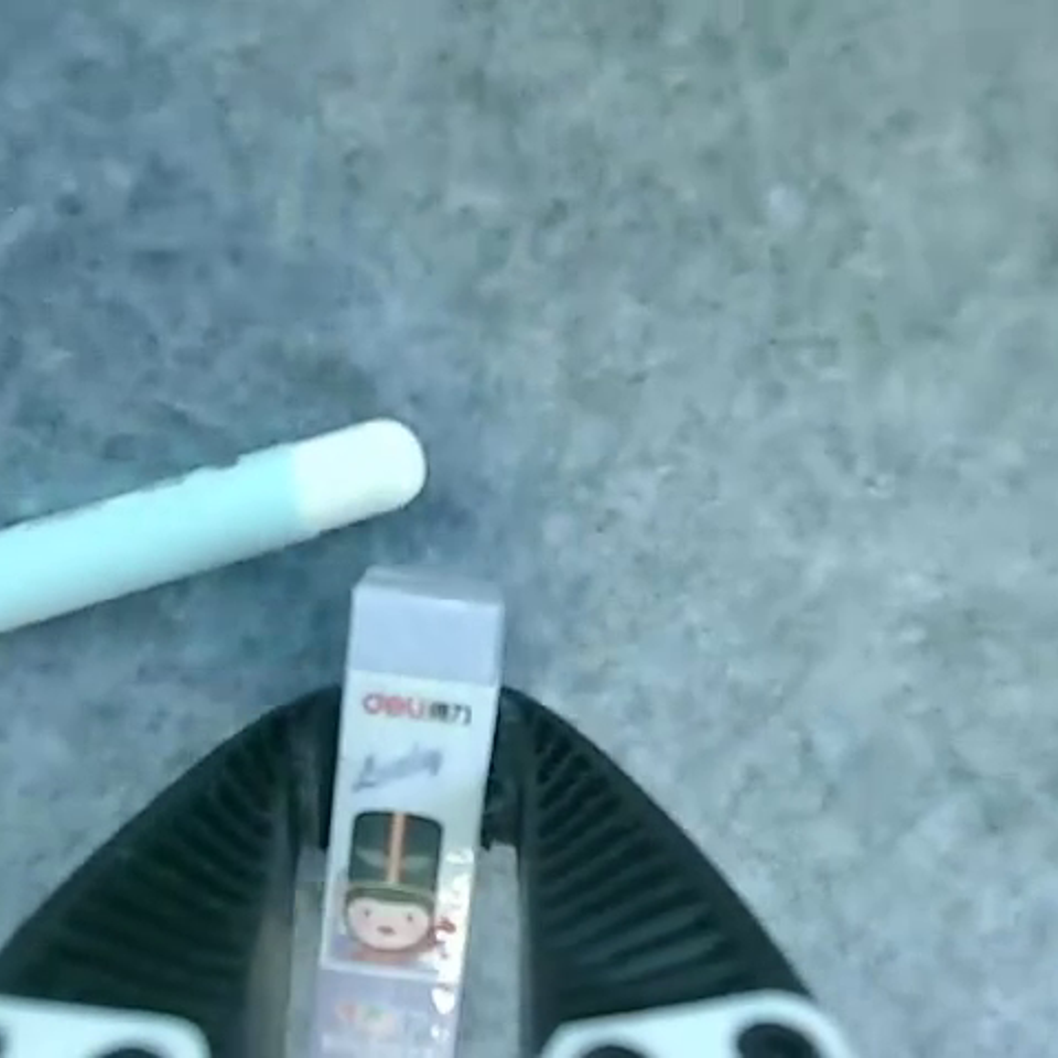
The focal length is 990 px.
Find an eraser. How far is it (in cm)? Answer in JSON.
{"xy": [428, 633], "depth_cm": 10.8}
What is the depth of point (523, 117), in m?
0.122
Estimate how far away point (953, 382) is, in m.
0.129
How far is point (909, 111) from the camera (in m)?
0.123
